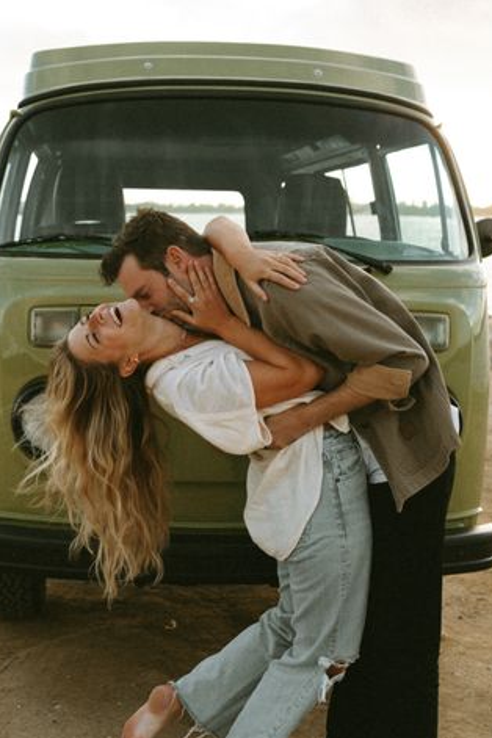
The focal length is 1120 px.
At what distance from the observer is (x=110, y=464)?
3059mm

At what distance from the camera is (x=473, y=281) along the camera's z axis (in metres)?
4.07

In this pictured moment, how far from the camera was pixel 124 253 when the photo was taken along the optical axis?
113 inches

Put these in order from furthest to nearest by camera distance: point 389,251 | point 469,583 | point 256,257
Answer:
point 469,583, point 389,251, point 256,257

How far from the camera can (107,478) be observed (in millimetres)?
3069

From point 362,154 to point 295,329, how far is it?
199 cm

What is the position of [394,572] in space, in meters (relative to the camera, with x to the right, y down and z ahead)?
(0.39, 0.53, 2.94)

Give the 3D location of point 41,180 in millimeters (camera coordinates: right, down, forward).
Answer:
(-802, -737, 4391)

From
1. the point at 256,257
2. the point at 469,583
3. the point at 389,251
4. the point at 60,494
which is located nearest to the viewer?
the point at 256,257

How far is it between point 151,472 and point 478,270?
1.63 metres

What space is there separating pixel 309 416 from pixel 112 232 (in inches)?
65.7

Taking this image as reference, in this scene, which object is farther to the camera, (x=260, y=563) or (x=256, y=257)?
(x=260, y=563)

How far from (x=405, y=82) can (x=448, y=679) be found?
94.6 inches

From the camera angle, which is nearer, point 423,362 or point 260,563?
point 423,362

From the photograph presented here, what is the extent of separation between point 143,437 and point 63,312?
0.71 metres

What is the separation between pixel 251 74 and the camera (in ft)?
14.4

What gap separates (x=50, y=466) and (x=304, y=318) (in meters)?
1.16

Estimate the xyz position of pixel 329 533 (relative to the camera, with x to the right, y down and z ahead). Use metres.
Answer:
(0.22, 0.42, 2.88)

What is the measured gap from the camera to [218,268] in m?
2.85

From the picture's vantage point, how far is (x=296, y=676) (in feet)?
9.66

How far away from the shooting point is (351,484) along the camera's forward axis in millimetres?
2919

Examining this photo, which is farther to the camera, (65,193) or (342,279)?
(65,193)

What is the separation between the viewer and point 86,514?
3.13 metres
